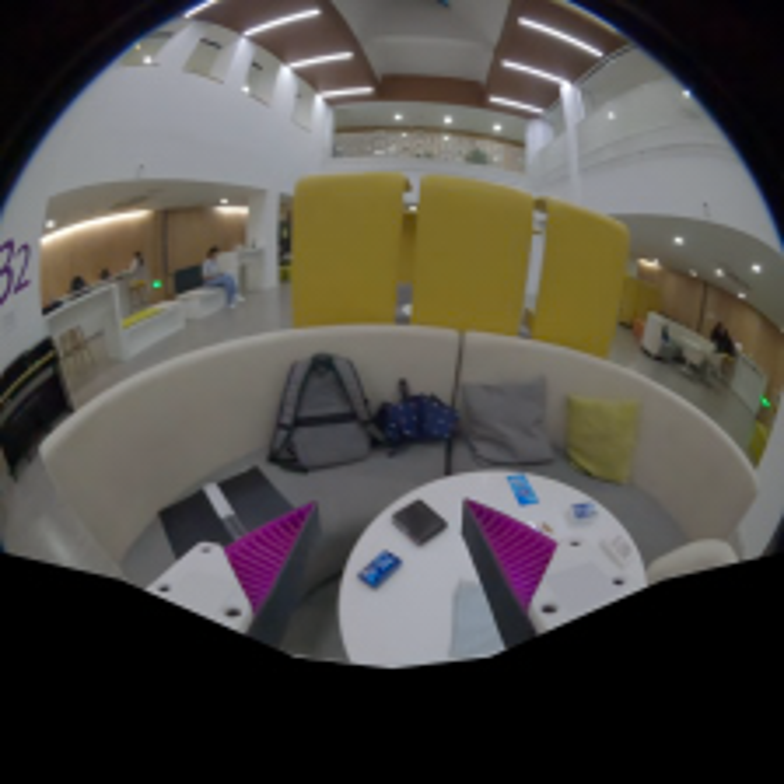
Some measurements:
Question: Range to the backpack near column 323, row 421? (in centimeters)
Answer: 125.3 cm

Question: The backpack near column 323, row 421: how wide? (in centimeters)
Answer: 38.3 cm

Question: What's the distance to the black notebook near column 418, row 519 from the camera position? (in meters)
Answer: 0.717 m

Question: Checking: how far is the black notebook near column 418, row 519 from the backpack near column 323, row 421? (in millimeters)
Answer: 668 mm

